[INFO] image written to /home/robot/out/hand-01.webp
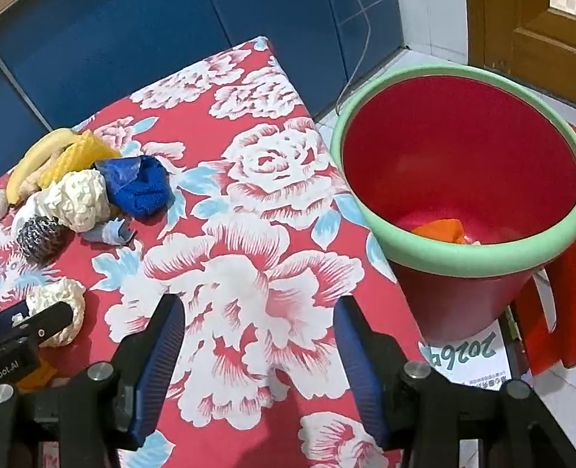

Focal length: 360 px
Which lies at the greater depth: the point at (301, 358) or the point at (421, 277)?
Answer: the point at (421, 277)
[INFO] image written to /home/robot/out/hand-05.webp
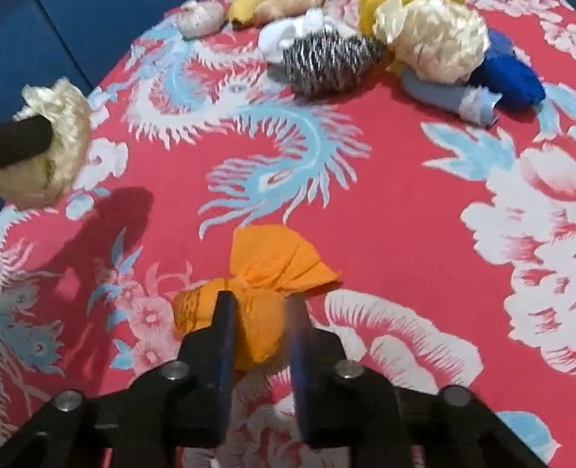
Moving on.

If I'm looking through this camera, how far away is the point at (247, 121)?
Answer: 22.8 centimetres
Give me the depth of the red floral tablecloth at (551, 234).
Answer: 13.8 centimetres
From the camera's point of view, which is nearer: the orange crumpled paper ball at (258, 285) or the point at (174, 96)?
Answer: the orange crumpled paper ball at (258, 285)
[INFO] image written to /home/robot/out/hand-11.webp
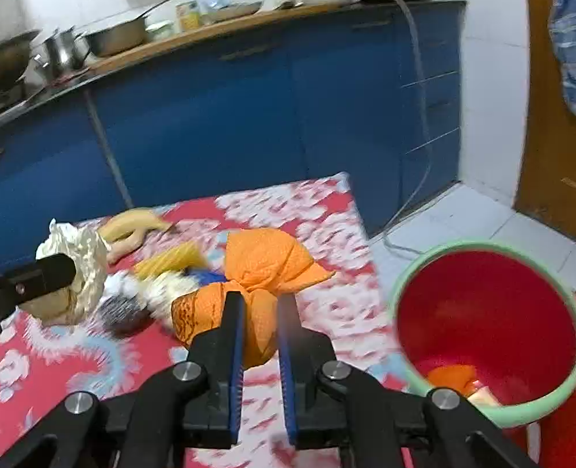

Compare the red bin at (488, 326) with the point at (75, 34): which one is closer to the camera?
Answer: the red bin at (488, 326)
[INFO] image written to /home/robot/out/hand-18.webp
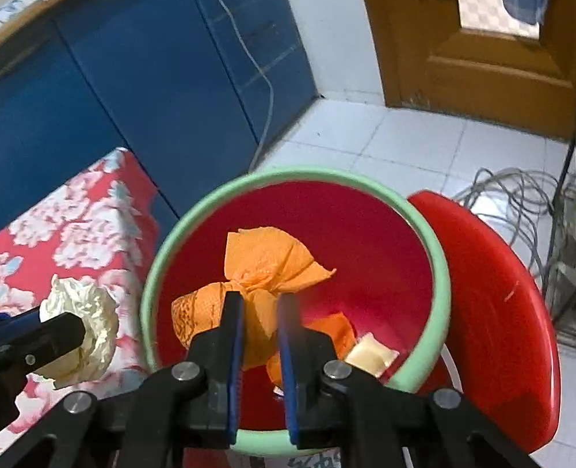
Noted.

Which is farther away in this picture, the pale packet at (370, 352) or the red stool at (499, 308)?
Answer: the pale packet
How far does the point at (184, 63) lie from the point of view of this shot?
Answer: 84.2 centimetres
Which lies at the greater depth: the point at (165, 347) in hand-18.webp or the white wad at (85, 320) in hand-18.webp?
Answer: the point at (165, 347) in hand-18.webp
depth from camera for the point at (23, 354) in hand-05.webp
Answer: 15.9 centimetres
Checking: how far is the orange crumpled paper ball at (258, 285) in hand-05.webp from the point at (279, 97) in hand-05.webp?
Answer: 15.0 centimetres
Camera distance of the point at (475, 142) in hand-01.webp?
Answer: 37.3 centimetres
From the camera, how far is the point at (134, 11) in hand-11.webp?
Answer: 92.2 centimetres
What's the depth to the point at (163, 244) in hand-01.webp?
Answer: 26.8 centimetres
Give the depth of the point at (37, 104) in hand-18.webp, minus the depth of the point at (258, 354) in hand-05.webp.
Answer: 45.1 centimetres
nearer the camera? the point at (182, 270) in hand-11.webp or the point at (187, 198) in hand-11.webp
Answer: the point at (182, 270) in hand-11.webp
